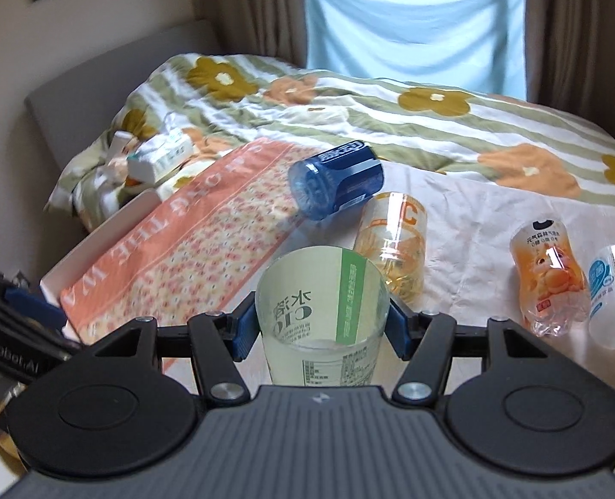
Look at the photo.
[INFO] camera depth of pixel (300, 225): 336 mm
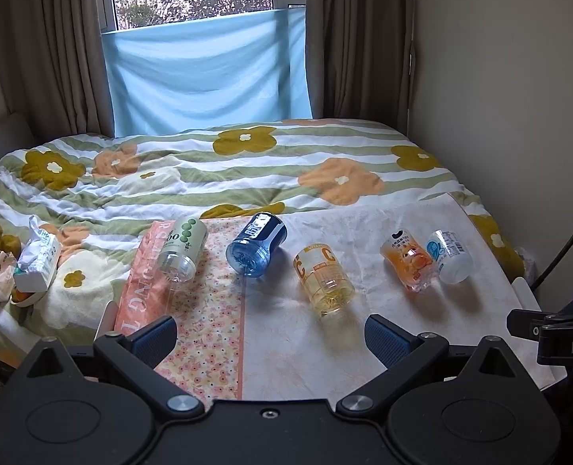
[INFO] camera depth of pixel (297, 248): 481 mm
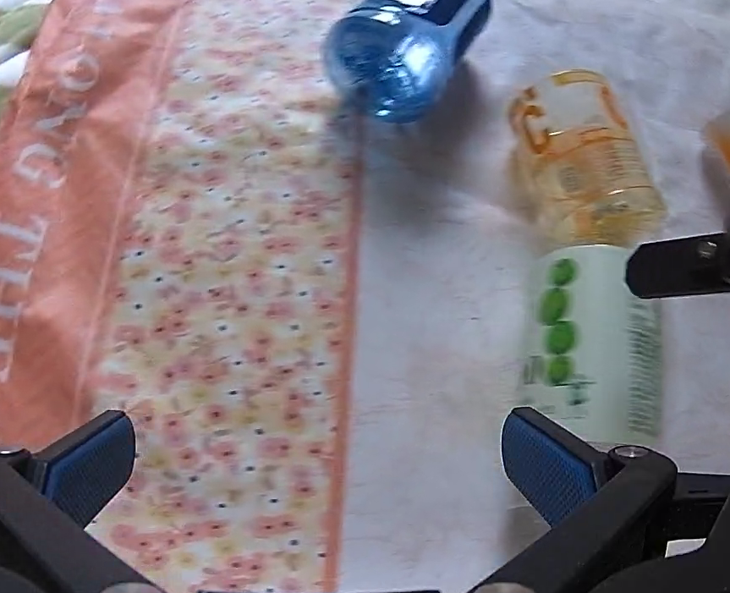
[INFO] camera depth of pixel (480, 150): 327 mm
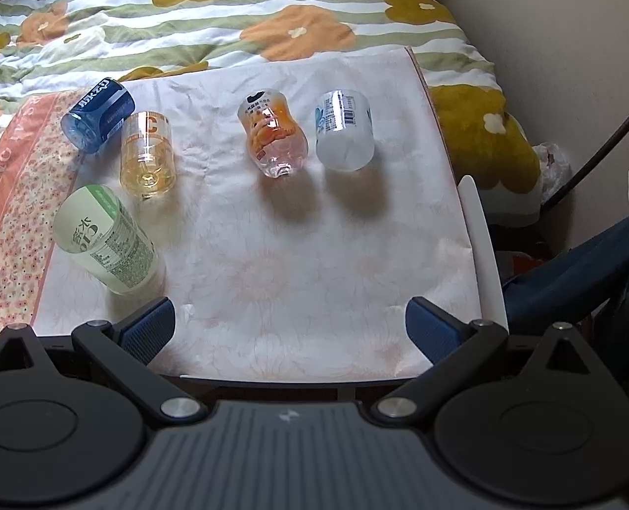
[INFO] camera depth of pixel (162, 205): 366 mm
